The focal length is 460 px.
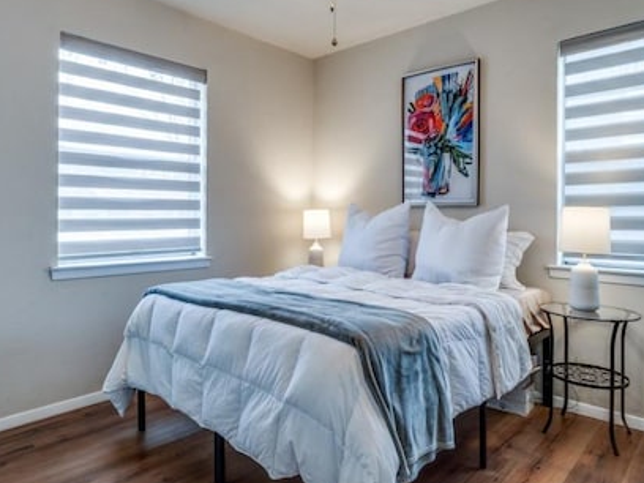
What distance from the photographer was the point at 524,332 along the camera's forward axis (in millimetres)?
2554

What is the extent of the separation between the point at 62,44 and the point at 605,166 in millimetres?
3281

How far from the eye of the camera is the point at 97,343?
2.86 metres

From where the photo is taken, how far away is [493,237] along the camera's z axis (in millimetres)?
2784

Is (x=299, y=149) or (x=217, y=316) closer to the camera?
(x=217, y=316)

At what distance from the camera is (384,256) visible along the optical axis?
323 cm

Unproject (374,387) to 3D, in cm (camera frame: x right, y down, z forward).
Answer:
(17, 47, 153)

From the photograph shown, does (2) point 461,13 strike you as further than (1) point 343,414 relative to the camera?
Yes

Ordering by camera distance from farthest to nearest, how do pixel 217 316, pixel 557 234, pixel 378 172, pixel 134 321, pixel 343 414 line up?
pixel 378 172 > pixel 557 234 > pixel 134 321 > pixel 217 316 > pixel 343 414

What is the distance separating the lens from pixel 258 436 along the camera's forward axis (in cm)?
171

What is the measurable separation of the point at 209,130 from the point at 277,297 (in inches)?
70.3

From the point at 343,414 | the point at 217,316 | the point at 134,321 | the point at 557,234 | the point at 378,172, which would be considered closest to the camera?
the point at 343,414

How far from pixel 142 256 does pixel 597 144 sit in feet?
9.65

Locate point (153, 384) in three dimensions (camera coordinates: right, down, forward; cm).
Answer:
(-85, 72, 228)

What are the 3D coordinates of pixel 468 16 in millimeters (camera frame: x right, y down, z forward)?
(1019, -1594, 3300)

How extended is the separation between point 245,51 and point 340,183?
1.37 metres

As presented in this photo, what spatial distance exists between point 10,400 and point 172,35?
2534mm

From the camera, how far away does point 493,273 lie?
2762 millimetres

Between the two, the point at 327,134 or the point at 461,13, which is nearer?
the point at 461,13

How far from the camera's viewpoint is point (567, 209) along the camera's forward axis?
2.60 meters

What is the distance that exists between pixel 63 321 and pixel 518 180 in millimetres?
3025

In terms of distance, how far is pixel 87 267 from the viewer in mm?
2761

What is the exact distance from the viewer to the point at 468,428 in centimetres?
268
